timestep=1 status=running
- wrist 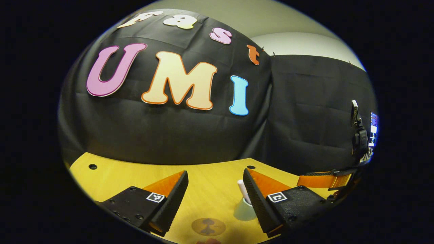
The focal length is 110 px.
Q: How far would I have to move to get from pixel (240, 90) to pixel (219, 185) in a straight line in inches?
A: 25.4
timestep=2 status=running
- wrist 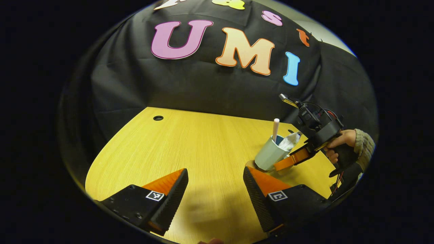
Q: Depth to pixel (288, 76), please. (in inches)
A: 22.6
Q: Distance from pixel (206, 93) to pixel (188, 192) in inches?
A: 21.0
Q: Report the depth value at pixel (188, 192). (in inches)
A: 8.4
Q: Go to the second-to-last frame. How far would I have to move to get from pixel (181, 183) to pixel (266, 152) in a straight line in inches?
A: 37.5
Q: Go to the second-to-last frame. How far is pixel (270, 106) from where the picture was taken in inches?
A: 34.9
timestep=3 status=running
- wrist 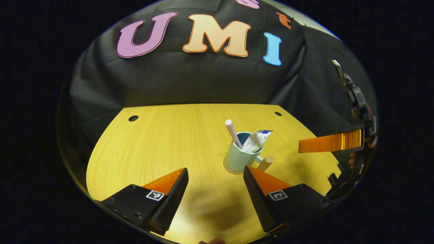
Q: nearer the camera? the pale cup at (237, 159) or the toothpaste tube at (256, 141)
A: toothpaste tube
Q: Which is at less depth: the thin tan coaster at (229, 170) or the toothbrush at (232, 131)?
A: toothbrush
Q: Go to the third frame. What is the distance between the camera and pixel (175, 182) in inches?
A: 3.9
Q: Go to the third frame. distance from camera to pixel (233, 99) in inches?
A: 26.3
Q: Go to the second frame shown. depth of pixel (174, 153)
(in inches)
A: 12.8
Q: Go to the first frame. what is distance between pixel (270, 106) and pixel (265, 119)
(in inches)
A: 5.8
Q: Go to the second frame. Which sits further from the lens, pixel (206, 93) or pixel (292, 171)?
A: pixel (206, 93)
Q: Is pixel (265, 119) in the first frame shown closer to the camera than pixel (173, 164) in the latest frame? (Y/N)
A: N
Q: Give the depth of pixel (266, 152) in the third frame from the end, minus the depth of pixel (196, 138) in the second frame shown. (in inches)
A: 18.7
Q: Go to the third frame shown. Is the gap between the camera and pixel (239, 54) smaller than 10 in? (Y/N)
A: N
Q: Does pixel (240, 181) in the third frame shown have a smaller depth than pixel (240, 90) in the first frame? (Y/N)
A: Y
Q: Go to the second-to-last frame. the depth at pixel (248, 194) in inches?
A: 9.1
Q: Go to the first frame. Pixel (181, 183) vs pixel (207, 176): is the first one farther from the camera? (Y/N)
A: N
